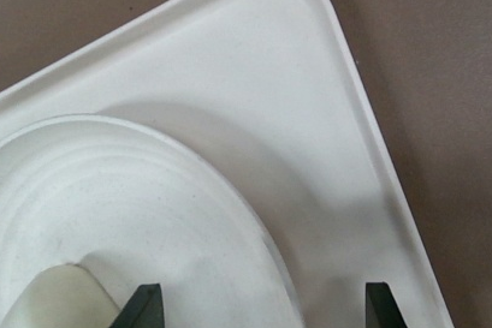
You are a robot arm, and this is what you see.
When the gripper slides sideways to push the bun near x=51, y=311, which side of the gripper trails, right or left, from the camera's view?
[A] right
[B] left
Answer:
A
To place a caption next to the bun near x=51, y=311 outside the gap between the bun near x=51, y=311 and the gripper, should it sit to the right or left of the bun near x=51, y=311?
[A] right
[B] left
Answer:
B
